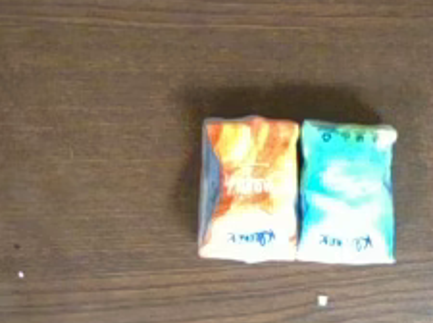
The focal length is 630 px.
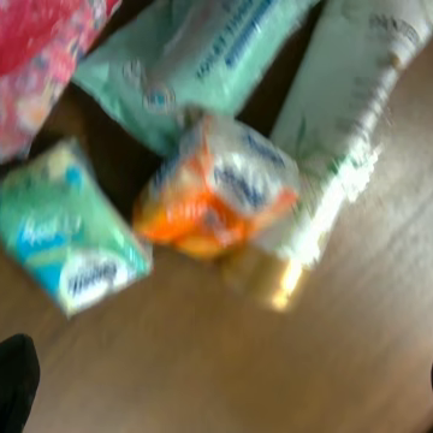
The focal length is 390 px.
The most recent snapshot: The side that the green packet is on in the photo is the left.
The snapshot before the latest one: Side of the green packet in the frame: right.
